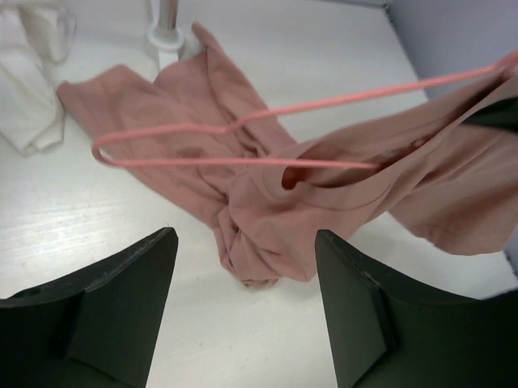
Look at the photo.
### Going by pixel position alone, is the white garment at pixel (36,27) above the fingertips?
yes

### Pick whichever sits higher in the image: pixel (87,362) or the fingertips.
the fingertips

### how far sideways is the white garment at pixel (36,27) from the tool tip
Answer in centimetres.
26.3 to the left

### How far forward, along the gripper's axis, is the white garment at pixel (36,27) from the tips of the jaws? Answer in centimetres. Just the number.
31.9

